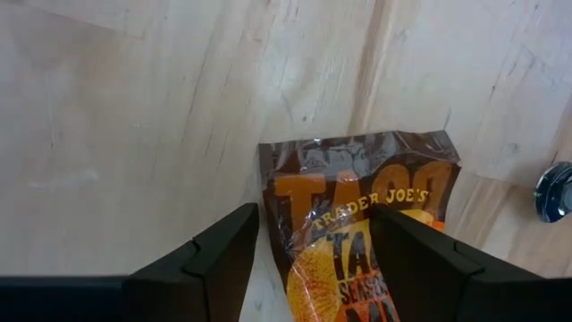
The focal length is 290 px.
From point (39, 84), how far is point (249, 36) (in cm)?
6.1

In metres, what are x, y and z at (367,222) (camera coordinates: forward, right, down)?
(0.104, 0.029, 0.021)

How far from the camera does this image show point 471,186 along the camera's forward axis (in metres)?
0.120

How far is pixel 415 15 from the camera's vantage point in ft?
0.323

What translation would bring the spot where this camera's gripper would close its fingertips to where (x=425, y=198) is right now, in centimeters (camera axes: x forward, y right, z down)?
(0.0, 4.2, -0.6)

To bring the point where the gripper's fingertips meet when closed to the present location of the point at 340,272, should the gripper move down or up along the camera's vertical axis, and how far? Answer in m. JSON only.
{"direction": "down", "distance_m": 0.020}

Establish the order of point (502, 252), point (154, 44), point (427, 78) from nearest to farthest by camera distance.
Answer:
point (154, 44) → point (427, 78) → point (502, 252)

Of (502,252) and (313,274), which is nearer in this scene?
(313,274)

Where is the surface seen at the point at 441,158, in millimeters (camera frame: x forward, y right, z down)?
(111, 59, -2)

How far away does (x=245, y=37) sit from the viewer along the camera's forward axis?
0.089 m

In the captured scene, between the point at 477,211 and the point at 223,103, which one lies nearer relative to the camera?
the point at 223,103

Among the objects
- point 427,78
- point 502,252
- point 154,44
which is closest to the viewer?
point 154,44

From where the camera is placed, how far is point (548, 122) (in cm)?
12.1

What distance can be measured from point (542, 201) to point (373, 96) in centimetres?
9.4

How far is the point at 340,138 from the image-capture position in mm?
102

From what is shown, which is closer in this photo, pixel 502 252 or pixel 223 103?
pixel 223 103

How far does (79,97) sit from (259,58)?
0.054 m

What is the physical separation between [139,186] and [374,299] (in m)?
0.090

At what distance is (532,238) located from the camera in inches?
5.25

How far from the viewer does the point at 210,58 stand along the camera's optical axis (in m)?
0.088

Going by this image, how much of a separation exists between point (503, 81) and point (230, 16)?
105 millimetres

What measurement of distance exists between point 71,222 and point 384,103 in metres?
0.111

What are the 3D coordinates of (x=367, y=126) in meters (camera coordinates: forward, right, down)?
(0.104, 0.028, -0.013)

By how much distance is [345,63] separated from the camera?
0.097 m

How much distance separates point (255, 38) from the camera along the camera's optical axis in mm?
89

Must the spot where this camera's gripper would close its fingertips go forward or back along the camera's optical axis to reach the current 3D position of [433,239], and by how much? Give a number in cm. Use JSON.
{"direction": "back", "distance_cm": 3.5}

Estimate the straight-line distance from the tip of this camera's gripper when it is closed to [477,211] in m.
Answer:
0.072
